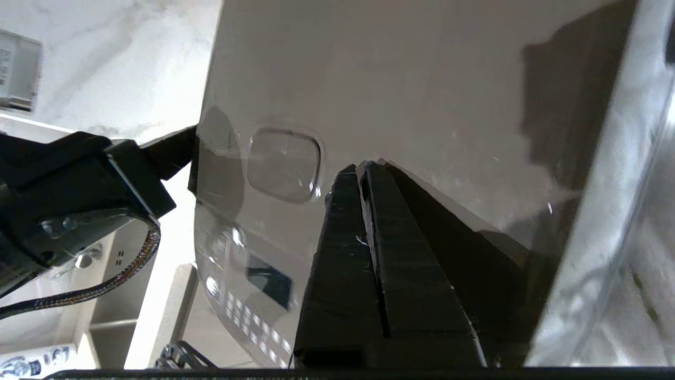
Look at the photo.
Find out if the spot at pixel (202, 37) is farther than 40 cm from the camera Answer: Yep
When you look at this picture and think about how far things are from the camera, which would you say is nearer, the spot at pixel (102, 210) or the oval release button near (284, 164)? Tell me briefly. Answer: Looks like the oval release button near (284, 164).
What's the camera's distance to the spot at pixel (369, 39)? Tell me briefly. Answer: Approximately 16.1 cm.
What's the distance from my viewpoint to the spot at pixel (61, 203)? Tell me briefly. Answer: About 21.8 cm.
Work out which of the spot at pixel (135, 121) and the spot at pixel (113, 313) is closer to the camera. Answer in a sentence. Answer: It's the spot at pixel (135, 121).
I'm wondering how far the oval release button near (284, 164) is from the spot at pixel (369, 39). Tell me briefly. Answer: Roughly 8.3 cm in a straight line.
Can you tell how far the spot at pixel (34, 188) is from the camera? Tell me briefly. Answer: Depth: 21.0 cm.
